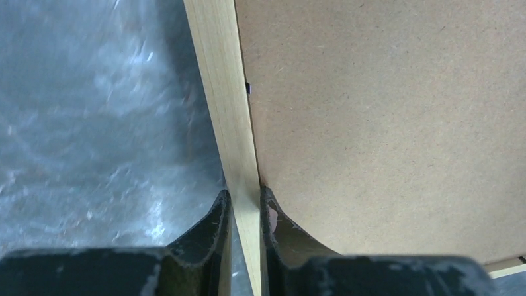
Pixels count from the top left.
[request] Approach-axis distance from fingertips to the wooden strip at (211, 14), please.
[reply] Looks like 2.1 centimetres.
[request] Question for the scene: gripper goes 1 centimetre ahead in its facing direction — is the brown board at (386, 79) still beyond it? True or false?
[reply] True.
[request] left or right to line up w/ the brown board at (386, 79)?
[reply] The brown board at (386, 79)? right.
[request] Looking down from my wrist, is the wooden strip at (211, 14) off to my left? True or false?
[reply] True.
